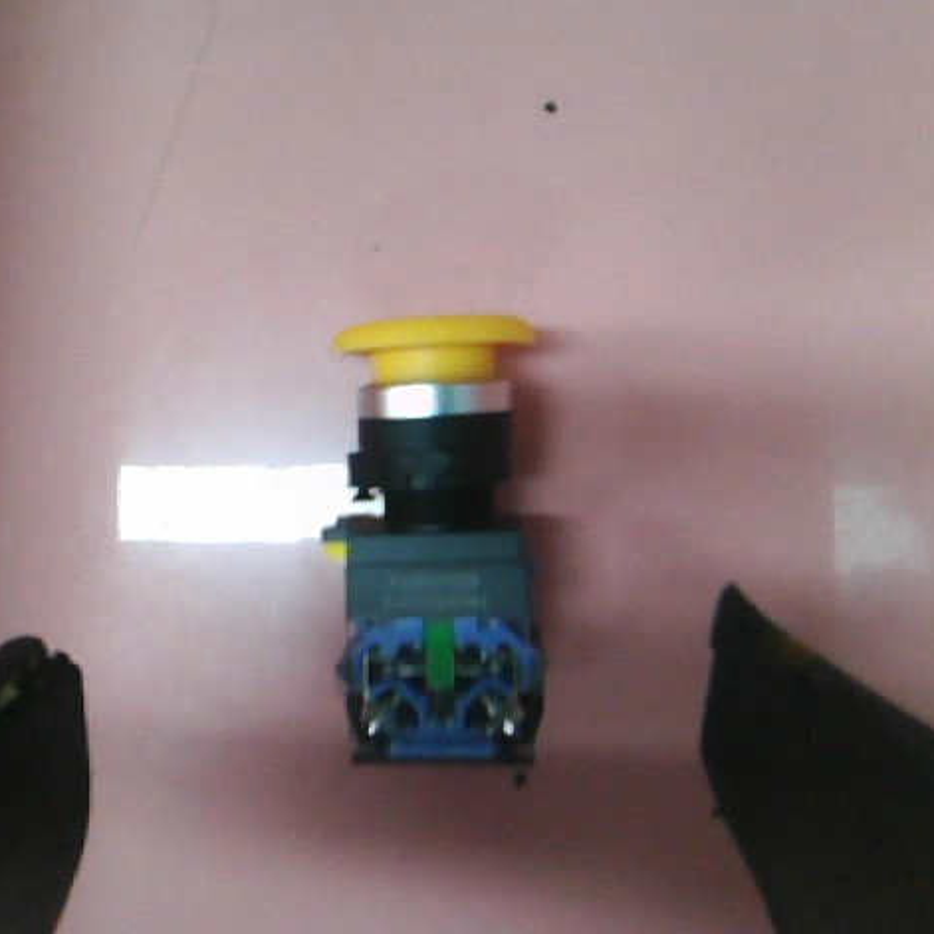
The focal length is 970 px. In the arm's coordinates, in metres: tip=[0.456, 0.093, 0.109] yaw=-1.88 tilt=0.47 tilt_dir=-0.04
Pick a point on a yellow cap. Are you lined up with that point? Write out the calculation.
Yellow cap: pixel (425, 348)
Going straight down, the gripper lands at: (433, 646)
Offset right in the picture ≈ 0.000 m
Offset up in the picture ≈ 0.052 m
Picture right, in the arm's axes = (cos(yaw), sin(yaw)) = (cos(-1.88), sin(-1.88)) = (-0.304, -0.953)
Picture up, in the arm's axes = (-sin(yaw), cos(yaw)) = (0.953, -0.304)
Move = offset right × picture right + offset up × picture up = 0.000 × (-0.304, -0.953) + 0.052 × (0.953, -0.304) = (0.050, -0.016) m
Goal = tip + move = (0.456, 0.093) + (0.050, -0.016) = (0.506, 0.077) m
Length of the move = √(0.050² + (-0.016)²) = 0.052 m
Lined up (within 0.02 m)? 0.052 ≥ 0.02, so no
